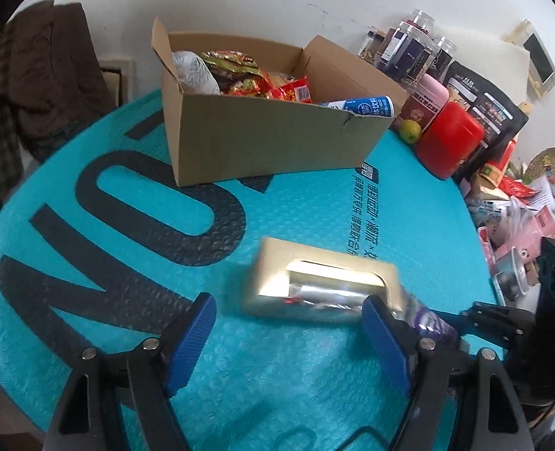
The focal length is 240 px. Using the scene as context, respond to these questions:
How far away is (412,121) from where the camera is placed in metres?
0.41

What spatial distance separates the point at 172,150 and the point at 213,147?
52 millimetres

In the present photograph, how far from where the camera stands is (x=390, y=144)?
1.297 feet

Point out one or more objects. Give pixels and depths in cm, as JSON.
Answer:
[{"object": "gold windowed snack box", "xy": [321, 284], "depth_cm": 12.8}, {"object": "teal mat", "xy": [230, 369], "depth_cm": 12.2}, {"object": "green fruit", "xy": [409, 129], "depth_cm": 40.7}, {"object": "open cardboard box", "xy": [272, 138], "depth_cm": 18.2}, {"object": "red canister", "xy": [449, 143], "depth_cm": 33.7}]

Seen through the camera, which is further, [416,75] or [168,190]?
[416,75]

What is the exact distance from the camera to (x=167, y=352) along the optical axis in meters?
0.07

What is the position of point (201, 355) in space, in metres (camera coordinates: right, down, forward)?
(-0.047, 0.078, 0.121)

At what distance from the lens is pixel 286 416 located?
111mm

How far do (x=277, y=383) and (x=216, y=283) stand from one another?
0.08 metres

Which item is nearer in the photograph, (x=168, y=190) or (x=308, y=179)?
(x=168, y=190)

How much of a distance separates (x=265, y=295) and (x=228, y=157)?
0.12 m

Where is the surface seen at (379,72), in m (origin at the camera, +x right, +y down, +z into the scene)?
(0.130, -0.202, 0.237)

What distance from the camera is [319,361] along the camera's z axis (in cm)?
14.0

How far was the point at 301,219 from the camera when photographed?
0.684 ft

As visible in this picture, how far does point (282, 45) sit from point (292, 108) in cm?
26.2

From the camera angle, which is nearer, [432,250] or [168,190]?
[168,190]

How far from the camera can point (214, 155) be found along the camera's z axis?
174mm

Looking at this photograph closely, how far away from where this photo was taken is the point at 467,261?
0.884 feet
